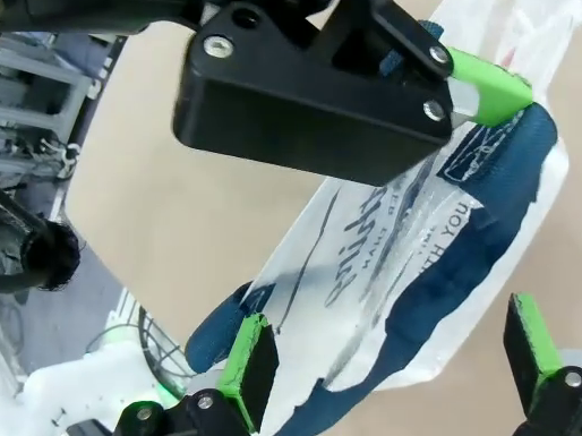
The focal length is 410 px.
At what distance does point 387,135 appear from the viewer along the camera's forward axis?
94 mm

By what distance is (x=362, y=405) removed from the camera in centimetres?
39.0

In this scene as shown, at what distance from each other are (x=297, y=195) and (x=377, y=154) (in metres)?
0.318

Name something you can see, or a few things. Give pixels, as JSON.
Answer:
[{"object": "lettering", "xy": [359, 240]}]

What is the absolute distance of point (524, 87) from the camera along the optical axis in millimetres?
119

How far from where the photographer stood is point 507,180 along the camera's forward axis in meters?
0.126

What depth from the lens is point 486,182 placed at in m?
0.129

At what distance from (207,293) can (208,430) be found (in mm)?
383

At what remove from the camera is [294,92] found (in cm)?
8.5

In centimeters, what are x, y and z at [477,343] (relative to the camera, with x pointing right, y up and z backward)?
(18.3, -12.5, -36.0)

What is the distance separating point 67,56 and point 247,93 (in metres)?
2.301

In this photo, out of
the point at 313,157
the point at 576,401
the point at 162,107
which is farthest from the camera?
the point at 162,107

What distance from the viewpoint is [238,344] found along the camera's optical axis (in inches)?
4.58

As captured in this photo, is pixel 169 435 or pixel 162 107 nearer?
pixel 169 435

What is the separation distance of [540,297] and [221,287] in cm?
34.0

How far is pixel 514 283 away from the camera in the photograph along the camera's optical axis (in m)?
0.353

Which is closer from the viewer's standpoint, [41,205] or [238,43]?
[238,43]

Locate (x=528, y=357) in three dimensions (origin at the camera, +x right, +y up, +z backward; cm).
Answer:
(6.5, -3.9, -9.4)
